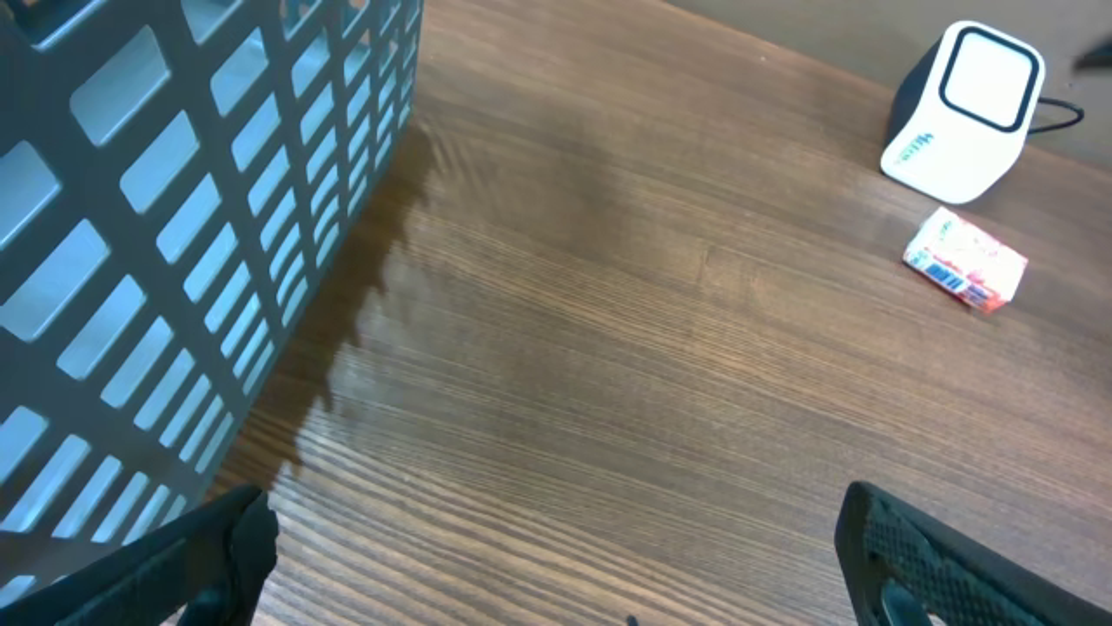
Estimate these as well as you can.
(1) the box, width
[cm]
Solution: 5.3 cm
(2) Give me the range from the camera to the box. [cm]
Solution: 41.9 cm
